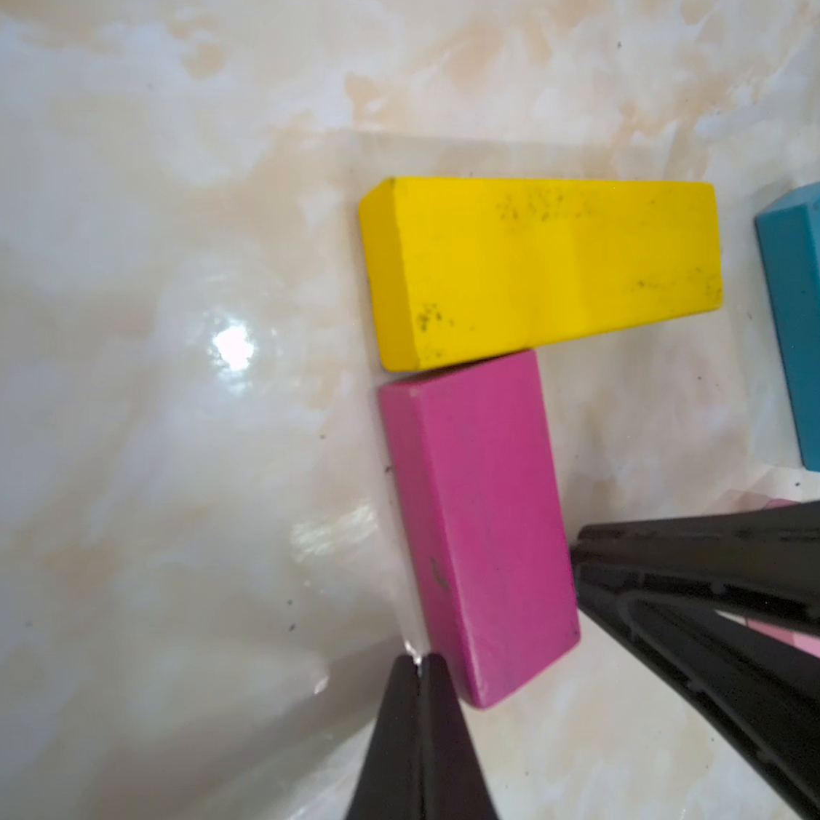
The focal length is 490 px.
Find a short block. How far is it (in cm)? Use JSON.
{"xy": [478, 532], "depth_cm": 8.8}
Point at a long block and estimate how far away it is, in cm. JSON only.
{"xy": [538, 268], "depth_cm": 9.2}
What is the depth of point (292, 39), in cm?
8.3
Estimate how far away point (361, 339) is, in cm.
9.1
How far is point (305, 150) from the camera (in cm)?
8.5
